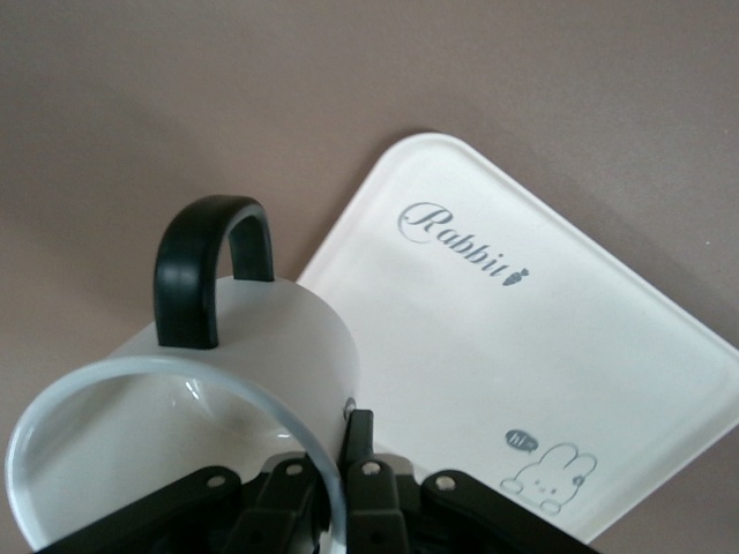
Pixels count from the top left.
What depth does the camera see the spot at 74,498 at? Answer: about 0.13 m
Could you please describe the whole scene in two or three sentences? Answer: A white mug with a black handle is tilted over in the jaws of a black gripper. Beside it, a white tray with rounded corners, printed lettering and a cartoon rabbit lies on a plain brownish surface.
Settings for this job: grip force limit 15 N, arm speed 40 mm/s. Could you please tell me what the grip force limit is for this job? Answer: 15 N
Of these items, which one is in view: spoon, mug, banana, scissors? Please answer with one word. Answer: Mug
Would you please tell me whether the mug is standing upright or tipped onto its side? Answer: Tipped onto its side
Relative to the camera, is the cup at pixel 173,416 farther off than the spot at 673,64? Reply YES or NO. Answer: NO
